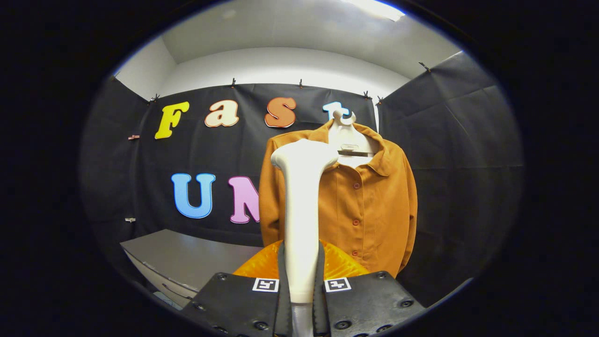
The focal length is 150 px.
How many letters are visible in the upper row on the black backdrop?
Four letters
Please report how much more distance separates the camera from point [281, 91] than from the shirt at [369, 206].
about 24.1 inches
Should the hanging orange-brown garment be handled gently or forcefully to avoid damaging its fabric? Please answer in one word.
Gently
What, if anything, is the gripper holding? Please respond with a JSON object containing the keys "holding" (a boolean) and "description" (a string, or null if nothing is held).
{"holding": true, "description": "white handheld device with a wide head and a long handle"}
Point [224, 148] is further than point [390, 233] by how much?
about 19.8 inches
